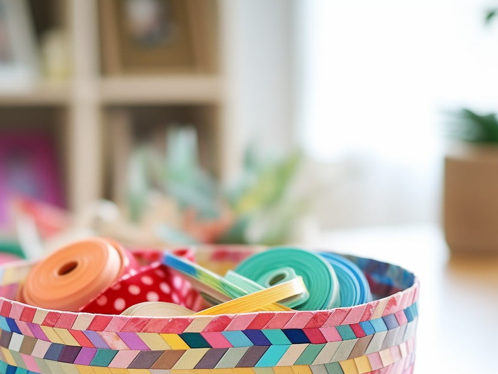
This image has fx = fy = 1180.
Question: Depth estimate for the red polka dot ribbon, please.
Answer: 0.650 m

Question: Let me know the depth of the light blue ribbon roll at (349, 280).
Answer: 0.646 m

